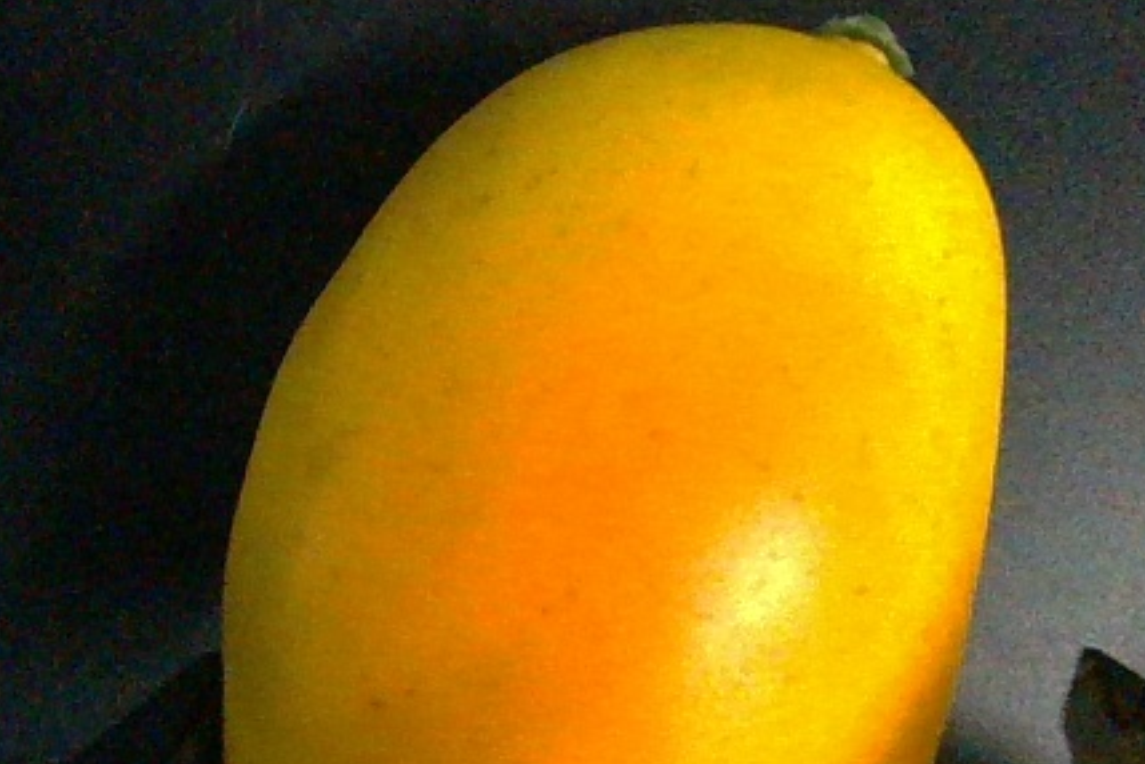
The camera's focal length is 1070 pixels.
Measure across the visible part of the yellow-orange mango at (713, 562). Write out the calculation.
Actual size ≈ 5.4 cm
Opposite edges: (233, 533), (977, 579)
Size in the image = √((977 − 233)² + (579 − 533)²) = 745 px
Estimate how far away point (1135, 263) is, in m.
0.110
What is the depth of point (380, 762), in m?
0.069
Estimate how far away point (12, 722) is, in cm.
12.4
